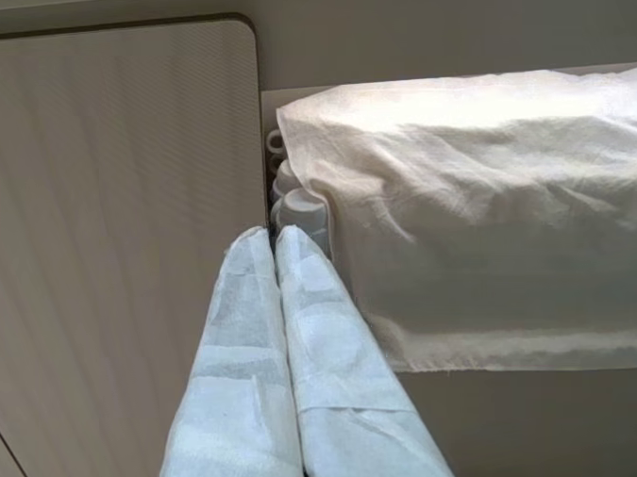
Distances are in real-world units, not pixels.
Prompt: How far are the spot at (160,304) and the spot at (42,93) from each other?
Response: about 27.4 cm

Prompt: Identify whichever of the spot at (32,299) and the spot at (93,139) lies farther from the camera.
Response: the spot at (32,299)

Prompt: how far away is the spot at (622,168) from the spot at (93,139)
Response: about 64.4 cm

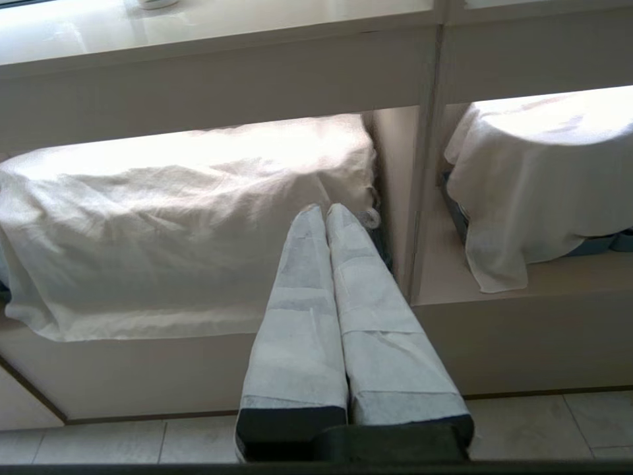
Prompt: How far are the spot at (469,97) and the spot at (459,123) from each other?
Response: about 31.6 cm

Prompt: Identify whichever of the spot at (469,97) and the spot at (116,225) lies farther from the camera.
Response: the spot at (116,225)

Prompt: how far away is the spot at (279,219) from the spot at (76,46)
Response: about 39.1 cm

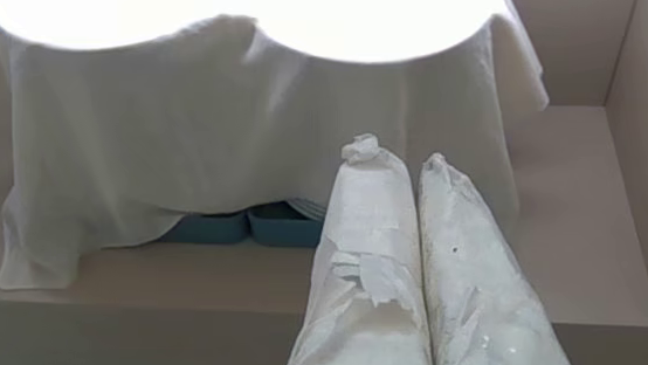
Prompt: How far are the spot at (588,153) and the spot at (15,335) from each other?
Response: about 70.3 cm

Prompt: Identify whichever of the spot at (15,335) and the spot at (121,124) lies farther from the camera.
Response: the spot at (15,335)

Prompt: how far away is the spot at (144,359) from the spot at (121,124)
Response: about 28.9 cm

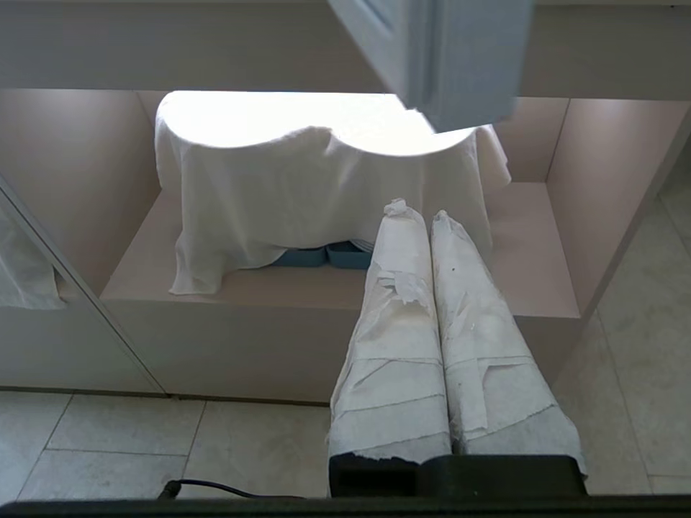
Prompt: How far are the spot at (279,367) and the spot at (368,88) from each other?
Response: about 65.2 cm

Prompt: Identify whichever of the spot at (368,88) and the spot at (572,125) lies farther from the camera.
Response: the spot at (572,125)

Prompt: how far away is the spot at (50,280) from the spot at (204,278)
Response: about 26.8 cm

